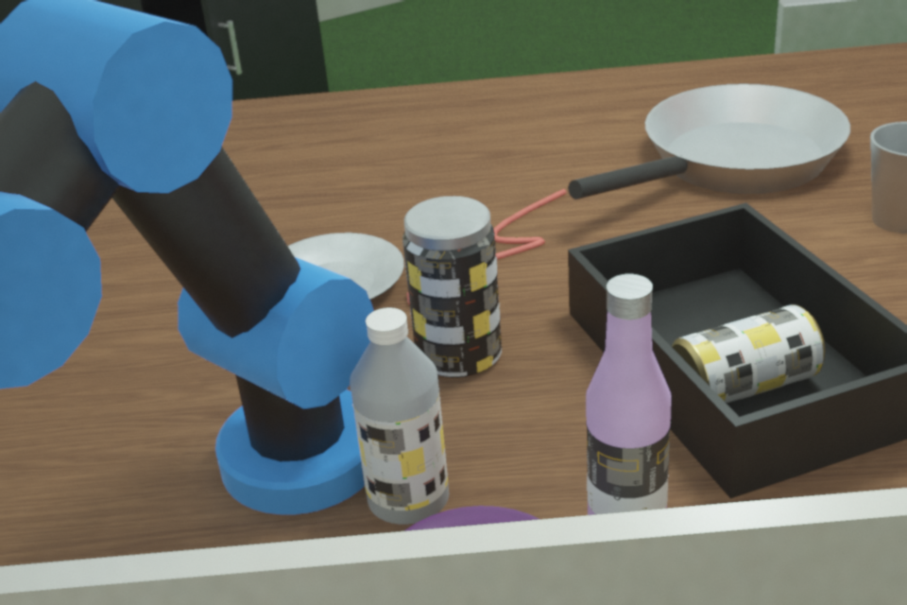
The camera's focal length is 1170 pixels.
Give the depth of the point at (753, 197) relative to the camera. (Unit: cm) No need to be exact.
135 cm
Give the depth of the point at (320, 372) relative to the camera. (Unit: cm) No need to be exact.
91 cm
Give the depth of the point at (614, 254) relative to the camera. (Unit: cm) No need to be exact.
115 cm
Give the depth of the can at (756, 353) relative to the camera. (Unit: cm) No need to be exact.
100 cm
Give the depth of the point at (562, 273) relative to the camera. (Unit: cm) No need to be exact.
124 cm
